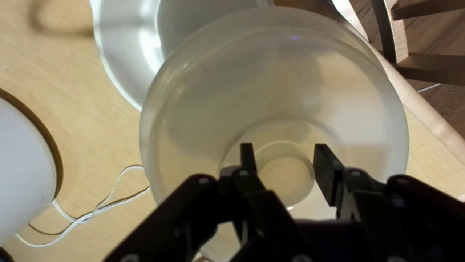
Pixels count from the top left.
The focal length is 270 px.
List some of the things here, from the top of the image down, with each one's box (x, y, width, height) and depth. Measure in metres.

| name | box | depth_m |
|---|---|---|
| wooden chair | [332, 0, 133, 86] | 0.426 |
| white cylindrical container | [0, 98, 56, 148] | 0.396 |

